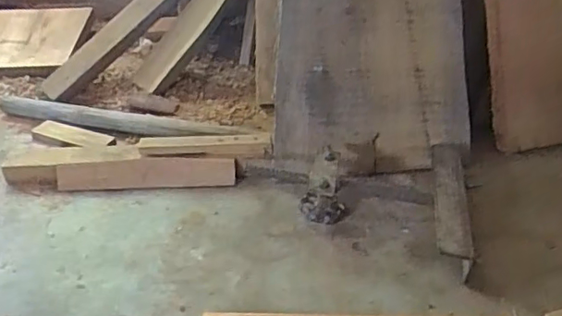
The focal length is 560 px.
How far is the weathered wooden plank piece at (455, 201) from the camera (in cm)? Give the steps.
Edges: (444, 144), (456, 256)
True span ≈ 17.2 cm
Span in pixels = √((456 − 444)² + (256 − 144)²) = 113 px
Depth = focal length × true span ÷ span in pixels = 560 × 17.2 ÷ 113 = 85.2 cm
